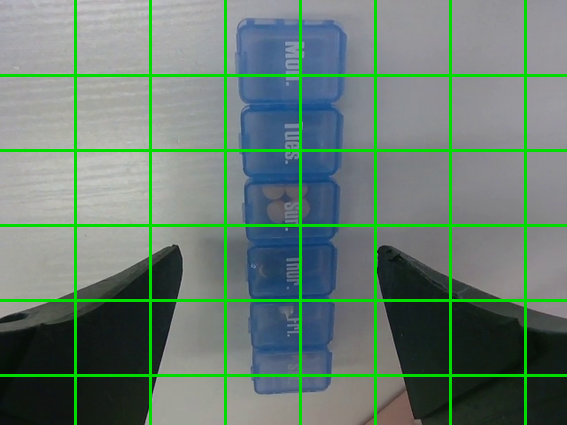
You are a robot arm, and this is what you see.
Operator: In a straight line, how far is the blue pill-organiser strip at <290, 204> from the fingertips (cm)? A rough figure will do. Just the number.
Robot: 2
